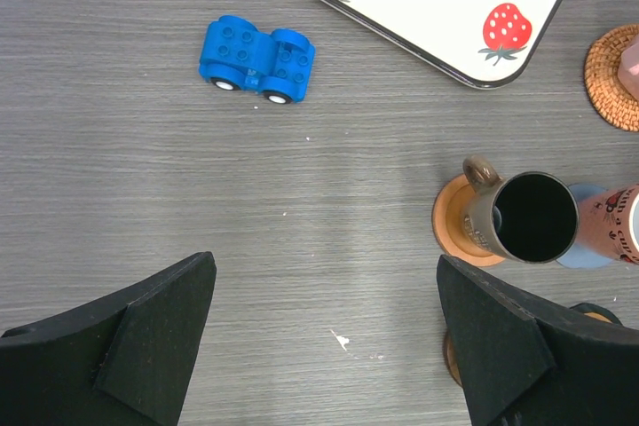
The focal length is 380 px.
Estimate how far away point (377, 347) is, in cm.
35.3
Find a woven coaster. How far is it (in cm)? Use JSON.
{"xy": [636, 115], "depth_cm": 37.3}
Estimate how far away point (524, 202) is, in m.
0.309
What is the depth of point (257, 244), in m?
0.349
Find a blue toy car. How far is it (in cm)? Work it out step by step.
Location: (255, 61)
Edge pixels: (203, 46), (309, 73)
Size in pixels = √((309 − 203)² + (73 − 46)²) = 109 px
Physical size ≈ 9.1 cm
Distance = focal length × physical size / size in pixels = 380 × 9.1 / 109 = 31.7 cm
